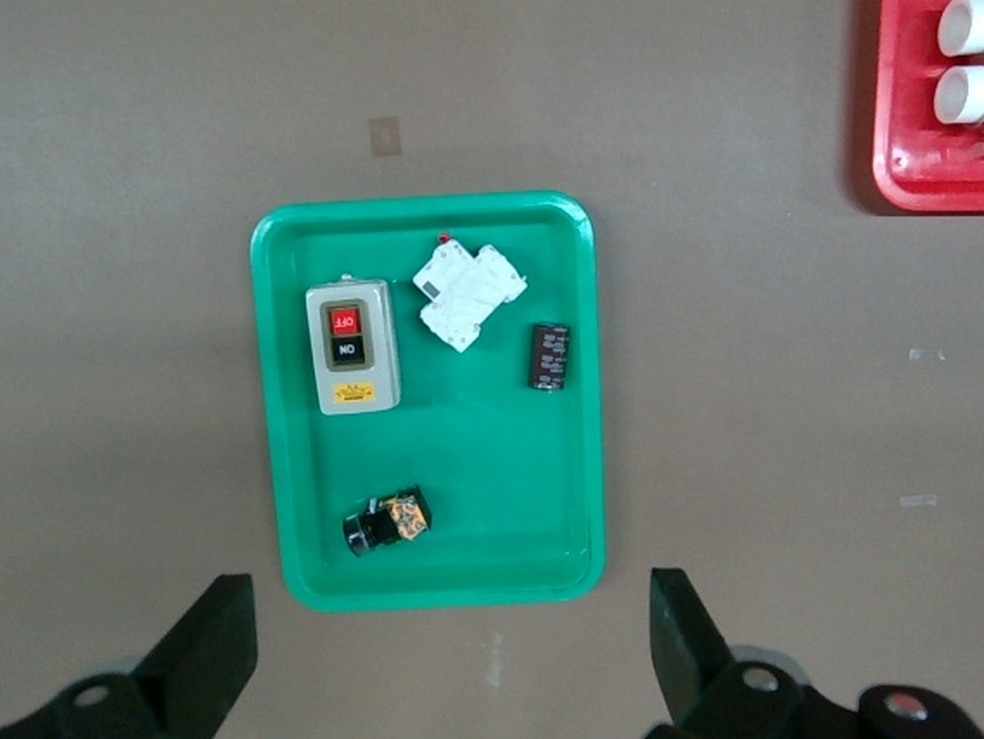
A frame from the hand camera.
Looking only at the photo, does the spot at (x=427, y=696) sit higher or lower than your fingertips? lower
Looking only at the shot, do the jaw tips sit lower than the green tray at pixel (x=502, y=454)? yes
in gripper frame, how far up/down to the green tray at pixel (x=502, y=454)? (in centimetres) down 7.6
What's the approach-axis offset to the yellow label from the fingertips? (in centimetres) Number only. 33.9
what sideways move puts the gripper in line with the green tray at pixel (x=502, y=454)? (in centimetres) right 1.3
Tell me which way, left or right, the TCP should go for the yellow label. left
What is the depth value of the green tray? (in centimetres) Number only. 56.4
